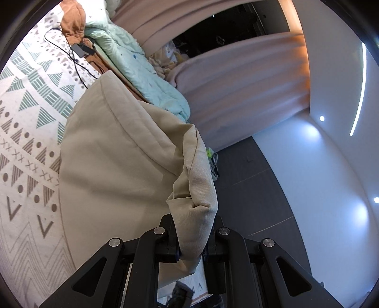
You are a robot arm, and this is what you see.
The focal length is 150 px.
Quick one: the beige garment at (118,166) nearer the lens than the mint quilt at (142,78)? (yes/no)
yes
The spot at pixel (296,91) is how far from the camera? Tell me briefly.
The depth of the spot at pixel (296,91) is 4.7 feet.
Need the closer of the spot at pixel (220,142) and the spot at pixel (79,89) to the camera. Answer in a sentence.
The spot at pixel (220,142) and the spot at pixel (79,89) differ in depth, and the closer of them is the spot at pixel (79,89).
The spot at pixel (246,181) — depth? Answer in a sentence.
Judging by eye, the spot at pixel (246,181) is 6.0 feet from the camera.
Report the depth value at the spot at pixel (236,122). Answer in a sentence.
From the lens, the spot at pixel (236,122) is about 5.7 feet away.
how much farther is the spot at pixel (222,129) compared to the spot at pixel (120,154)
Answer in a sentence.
From the viewpoint, the spot at pixel (222,129) is farther than the spot at pixel (120,154) by approximately 5.4 feet.
